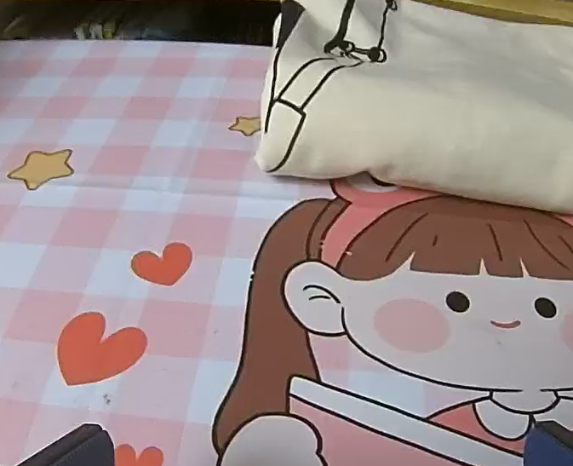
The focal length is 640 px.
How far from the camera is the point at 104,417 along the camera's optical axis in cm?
19.9

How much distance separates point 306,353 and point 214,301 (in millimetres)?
42

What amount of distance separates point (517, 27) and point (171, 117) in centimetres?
21.9

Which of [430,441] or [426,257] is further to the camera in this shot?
[426,257]

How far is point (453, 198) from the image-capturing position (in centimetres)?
29.2

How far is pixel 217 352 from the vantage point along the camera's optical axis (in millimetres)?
221

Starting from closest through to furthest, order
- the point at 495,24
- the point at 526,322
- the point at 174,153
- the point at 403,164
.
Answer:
the point at 526,322
the point at 403,164
the point at 174,153
the point at 495,24

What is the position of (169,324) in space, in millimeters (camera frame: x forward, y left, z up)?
(231, 43, -33)

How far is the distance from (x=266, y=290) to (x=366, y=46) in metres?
0.150

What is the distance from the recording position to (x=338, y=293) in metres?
0.244

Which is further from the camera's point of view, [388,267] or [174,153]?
[174,153]

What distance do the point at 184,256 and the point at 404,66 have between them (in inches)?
5.55

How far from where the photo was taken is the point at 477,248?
265mm

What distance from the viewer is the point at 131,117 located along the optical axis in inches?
13.47

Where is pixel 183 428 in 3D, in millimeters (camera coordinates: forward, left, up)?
(197, 34, -63)

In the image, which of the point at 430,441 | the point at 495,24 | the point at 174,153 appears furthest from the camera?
the point at 495,24

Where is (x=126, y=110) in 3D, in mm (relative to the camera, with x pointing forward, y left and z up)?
(348, 91, 70)

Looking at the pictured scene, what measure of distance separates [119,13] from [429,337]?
0.389m

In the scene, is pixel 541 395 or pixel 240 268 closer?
pixel 541 395

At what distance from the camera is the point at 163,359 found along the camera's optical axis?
0.218 metres

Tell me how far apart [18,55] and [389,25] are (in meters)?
0.256

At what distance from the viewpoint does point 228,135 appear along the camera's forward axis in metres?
0.329

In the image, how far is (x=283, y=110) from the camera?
0.276 metres
